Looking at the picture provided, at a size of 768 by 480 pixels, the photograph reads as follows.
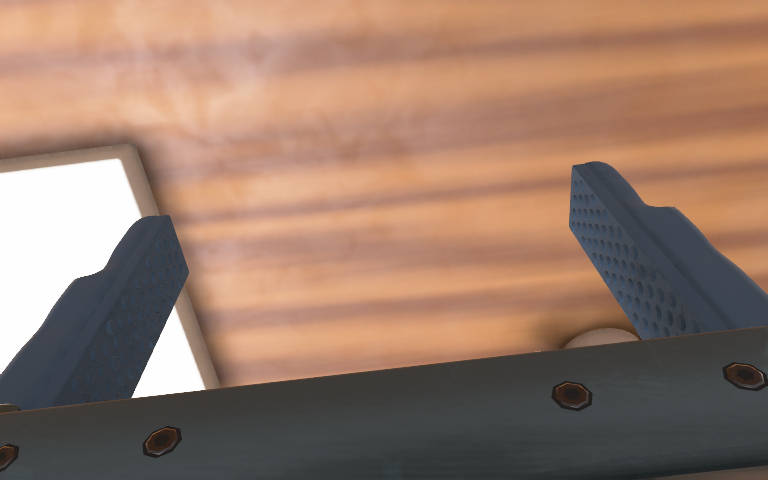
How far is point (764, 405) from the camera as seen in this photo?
65 millimetres

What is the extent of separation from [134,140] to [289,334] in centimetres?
16.0

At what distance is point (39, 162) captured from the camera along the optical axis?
0.311m

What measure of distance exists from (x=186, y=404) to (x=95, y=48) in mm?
281

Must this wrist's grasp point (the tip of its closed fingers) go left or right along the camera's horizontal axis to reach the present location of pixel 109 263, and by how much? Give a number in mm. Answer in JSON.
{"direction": "left", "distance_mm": 63}

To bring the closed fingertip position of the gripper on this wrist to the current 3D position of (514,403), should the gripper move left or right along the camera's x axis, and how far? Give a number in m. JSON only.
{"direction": "right", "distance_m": 0.019}

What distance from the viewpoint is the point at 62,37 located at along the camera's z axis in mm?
294

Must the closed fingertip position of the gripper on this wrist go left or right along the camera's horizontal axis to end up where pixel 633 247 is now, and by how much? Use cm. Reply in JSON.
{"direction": "right", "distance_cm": 5.5}

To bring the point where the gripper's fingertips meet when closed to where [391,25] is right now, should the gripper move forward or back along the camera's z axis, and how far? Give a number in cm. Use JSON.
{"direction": "forward", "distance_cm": 13.4}

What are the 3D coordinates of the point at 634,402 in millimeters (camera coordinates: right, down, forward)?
(29, 19, 68)

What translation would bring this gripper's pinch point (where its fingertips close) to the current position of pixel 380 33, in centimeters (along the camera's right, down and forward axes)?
(0.1, -10.2, 13.5)

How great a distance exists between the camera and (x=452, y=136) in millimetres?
329

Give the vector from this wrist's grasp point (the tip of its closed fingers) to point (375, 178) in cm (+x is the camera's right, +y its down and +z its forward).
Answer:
(-0.2, -3.1, 17.6)

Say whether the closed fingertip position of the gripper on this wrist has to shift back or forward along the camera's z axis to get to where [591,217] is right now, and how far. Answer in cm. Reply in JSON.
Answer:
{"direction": "back", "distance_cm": 1.9}

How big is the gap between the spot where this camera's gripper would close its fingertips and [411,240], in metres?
0.199

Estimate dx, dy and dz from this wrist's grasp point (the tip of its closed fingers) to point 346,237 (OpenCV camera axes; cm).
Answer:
(-2.0, 0.4, 19.6)

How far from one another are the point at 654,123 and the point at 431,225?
0.140 m

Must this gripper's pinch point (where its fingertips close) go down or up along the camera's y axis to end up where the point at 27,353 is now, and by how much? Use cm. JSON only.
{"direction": "down", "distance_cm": 2.7}

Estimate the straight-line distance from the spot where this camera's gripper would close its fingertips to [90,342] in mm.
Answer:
79

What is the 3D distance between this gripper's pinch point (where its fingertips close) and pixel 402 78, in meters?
0.169
